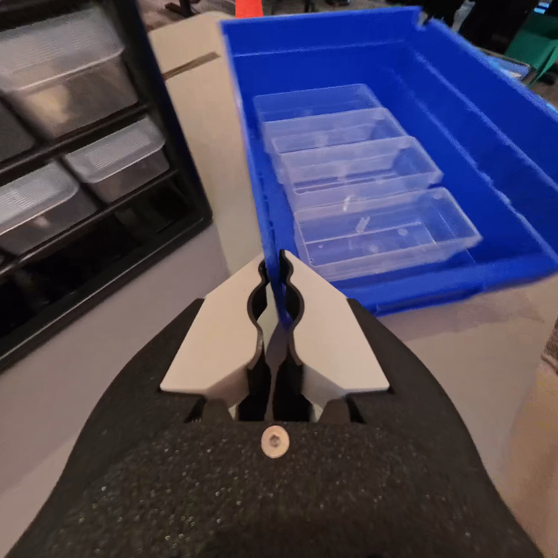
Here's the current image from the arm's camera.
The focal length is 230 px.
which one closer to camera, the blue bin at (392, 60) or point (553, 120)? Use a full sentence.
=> For the blue bin at (392, 60) versus point (553, 120), closer to the camera is point (553, 120).
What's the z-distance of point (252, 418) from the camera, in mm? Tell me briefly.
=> The distance from the camera to point (252, 418) is 166 mm.
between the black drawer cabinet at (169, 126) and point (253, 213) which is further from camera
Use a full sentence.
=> In this photo, of the black drawer cabinet at (169, 126) and point (253, 213), the more distant one is point (253, 213).
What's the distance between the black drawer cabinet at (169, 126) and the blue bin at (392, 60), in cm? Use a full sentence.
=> The distance from the black drawer cabinet at (169, 126) to the blue bin at (392, 60) is 28.4 cm.
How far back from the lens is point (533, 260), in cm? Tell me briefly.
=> Point (533, 260) has a depth from the camera of 16.0 cm.
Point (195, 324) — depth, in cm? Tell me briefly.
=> The range from the camera to point (195, 324) is 8.4 cm.
